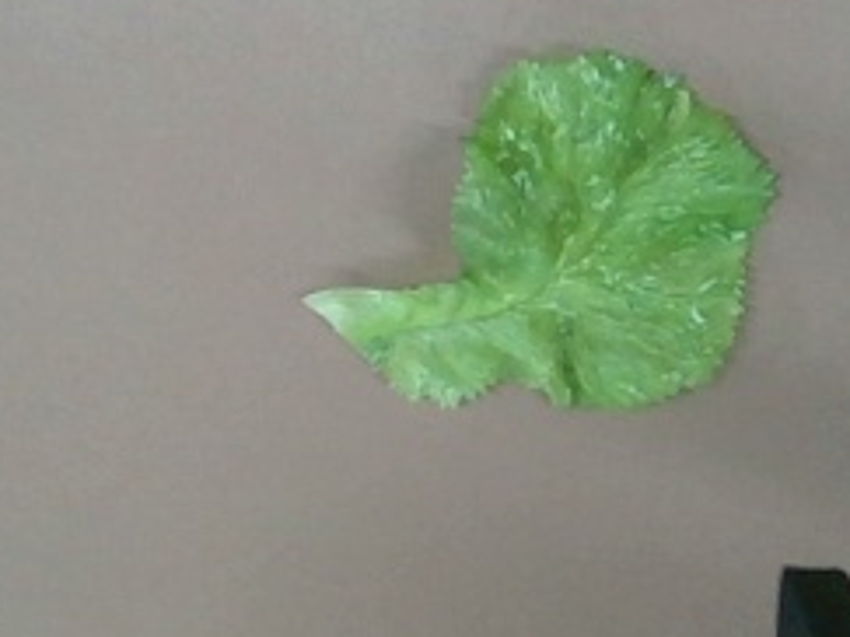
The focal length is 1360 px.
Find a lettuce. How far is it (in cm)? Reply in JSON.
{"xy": [575, 239], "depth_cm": 48.8}
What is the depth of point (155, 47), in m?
0.502
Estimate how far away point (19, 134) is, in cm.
51.0
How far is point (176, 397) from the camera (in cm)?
51.7
